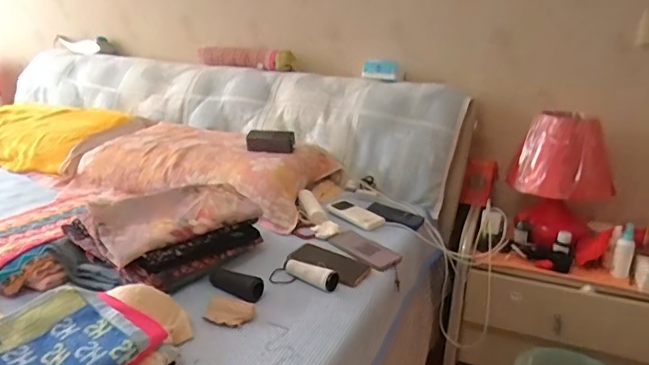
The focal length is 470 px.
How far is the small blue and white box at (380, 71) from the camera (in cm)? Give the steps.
Edges: (362, 66), (399, 72)
Physical span ≈ 12.0 cm
Apparent span = √((399 - 362)² + (72 - 66)²) = 37 px
Distance = focal length · physical span / apparent span = 470 · 12.0 / 37 = 152.4 cm
